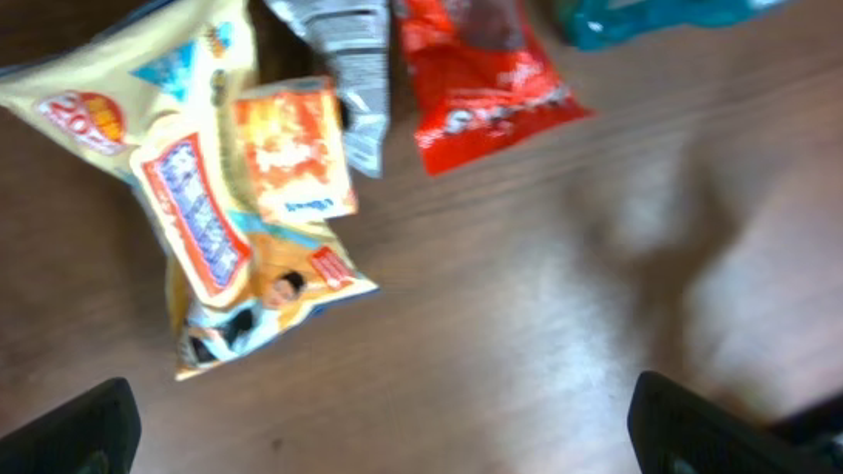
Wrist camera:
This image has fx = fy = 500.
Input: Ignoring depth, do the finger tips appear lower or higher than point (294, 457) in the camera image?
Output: In the camera image, the finger tips appear higher than point (294, 457).
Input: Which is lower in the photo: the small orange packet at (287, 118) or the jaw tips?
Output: The jaw tips are lower in the photo.
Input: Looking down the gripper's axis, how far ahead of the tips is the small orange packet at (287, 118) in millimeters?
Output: About 183 millimeters, forward only.
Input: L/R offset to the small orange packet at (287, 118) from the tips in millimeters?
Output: 50 millimeters left or so.
